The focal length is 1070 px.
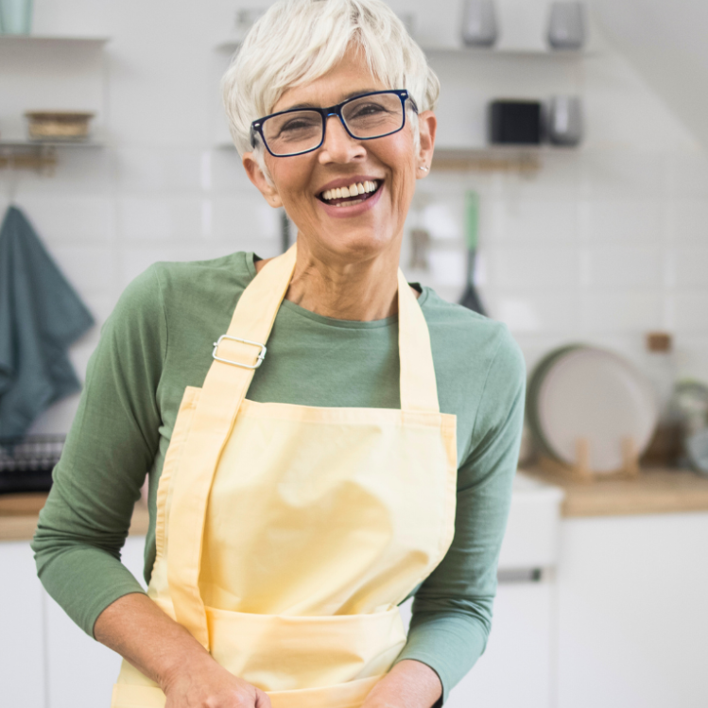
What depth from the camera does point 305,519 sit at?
1188 millimetres

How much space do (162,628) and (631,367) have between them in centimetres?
209

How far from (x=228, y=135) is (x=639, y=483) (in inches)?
54.7

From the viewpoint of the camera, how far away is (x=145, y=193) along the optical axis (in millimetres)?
2838

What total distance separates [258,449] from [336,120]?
14.4 inches

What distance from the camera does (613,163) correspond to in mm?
3067

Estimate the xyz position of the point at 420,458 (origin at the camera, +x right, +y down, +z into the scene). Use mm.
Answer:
(76, 120, 1227)

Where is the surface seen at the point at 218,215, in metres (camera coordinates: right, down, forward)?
(-0.36, -0.37, 2.88)

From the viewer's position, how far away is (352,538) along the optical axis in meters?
1.19

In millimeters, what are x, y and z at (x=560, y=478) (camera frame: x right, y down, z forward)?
(538, 326, 2787)

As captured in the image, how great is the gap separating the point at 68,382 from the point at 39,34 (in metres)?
0.86

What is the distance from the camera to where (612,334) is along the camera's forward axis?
3.09 metres

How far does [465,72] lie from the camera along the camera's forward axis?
2.98 m

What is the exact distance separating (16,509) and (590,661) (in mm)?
1367

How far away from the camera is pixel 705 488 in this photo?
266 centimetres

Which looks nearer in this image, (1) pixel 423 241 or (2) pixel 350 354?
(2) pixel 350 354

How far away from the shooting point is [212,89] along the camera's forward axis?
9.30 feet

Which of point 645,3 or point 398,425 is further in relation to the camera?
point 645,3

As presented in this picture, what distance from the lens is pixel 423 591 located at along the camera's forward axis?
1345 mm

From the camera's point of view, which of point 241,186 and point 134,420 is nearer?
point 134,420

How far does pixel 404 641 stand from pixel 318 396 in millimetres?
325
